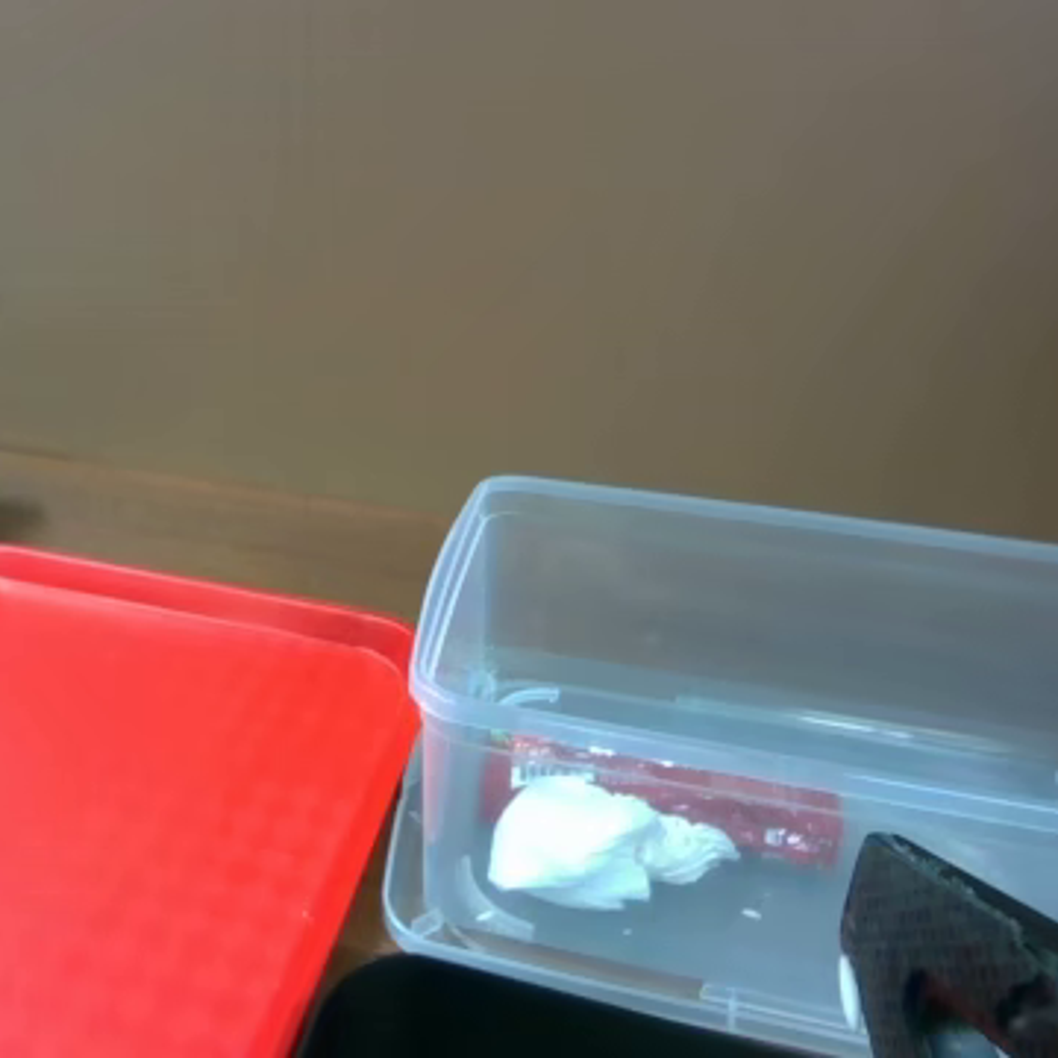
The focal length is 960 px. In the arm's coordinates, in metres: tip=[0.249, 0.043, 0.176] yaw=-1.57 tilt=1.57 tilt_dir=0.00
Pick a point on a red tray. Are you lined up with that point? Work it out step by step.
Red tray: at (124, 733)
Going straight down, the gripper lands: below the picture
Error right in the picture ≈ -0.105 m
Error up in the picture ≈ 0.259 m
Picture right, in the arm's axes = (cos(yaw), sin(yaw)) = (cos(-1.57), sin(-1.57)) = (0.001, -1.000)
Picture up, in the arm's axes = (-sin(yaw), cos(yaw)) = (1.000, 0.001)
Move = error right × picture right + error up × picture up = -0.105 × (0.001, -1.000) + 0.259 × (1.000, 0.001) = (0.259, 0.105) m
Goal = tip + move = (0.249, 0.043) + (0.259, 0.105) = (0.508, 0.148) m
Length of the move = √(0.259² + 0.105²) = 0.279 m
Lined up (within 0.02 m)? 0.279 ≥ 0.02, so no
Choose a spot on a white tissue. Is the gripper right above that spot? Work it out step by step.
White tissue: at (583, 850)
Going straight down, the gripper lands: below the picture
Error right in the picture ≈ 0.065 m
Error up in the picture ≈ 0.150 m
Picture right, in the arm's axes = (cos(yaw), sin(yaw)) = (cos(-1.57), sin(-1.57)) = (0.001, -1.000)
Picture up, in the arm's axes = (-sin(yaw), cos(yaw)) = (1.000, 0.001)
Move = error right × picture right + error up × picture up = 0.065 × (0.001, -1.000) + 0.150 × (1.000, 0.001) = (0.150, -0.065) m
Goal = tip + move = (0.249, 0.043) + (0.150, -0.065) = (0.399, -0.022) m
Length of the move = √(0.150² + (-0.065)²) = 0.163 m
Lined up (within 0.02 m)? 0.163 ≥ 0.02, so no
